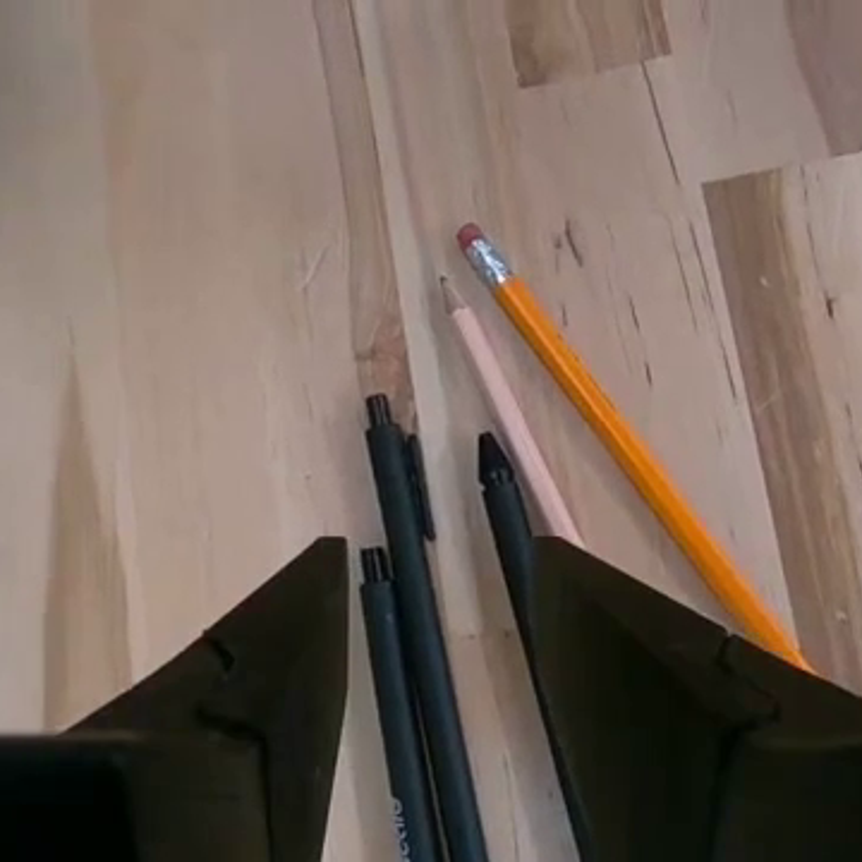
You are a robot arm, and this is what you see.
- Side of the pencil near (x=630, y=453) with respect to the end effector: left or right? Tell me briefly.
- Looks like right.
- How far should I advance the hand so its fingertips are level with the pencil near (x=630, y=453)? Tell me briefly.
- 9.7 cm in the pointing direction.
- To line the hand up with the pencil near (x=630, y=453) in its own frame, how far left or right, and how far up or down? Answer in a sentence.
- The gripper should go 5.7 cm right and 2.2 cm down.
